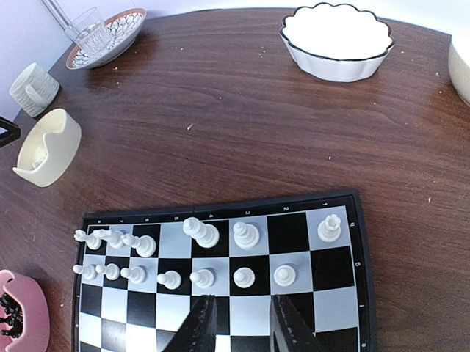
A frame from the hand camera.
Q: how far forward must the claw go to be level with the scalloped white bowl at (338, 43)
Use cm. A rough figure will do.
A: 27 cm along the approach axis.
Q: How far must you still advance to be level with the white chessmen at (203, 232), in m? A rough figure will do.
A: 0.08 m ahead.
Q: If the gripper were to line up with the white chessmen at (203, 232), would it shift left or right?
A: The answer is left.
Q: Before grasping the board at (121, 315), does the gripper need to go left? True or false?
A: True.
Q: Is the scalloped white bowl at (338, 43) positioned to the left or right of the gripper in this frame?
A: I'm going with right.
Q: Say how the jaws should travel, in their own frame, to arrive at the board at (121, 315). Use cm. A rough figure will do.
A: You'd move 11 cm left, 10 cm down and 5 cm forward.
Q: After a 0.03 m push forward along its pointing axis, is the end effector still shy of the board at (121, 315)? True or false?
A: True.
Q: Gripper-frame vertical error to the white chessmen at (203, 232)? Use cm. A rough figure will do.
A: Move 2 cm down.
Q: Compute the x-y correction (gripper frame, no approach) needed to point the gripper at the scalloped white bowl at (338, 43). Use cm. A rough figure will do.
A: Shift 13 cm right and 13 cm up.
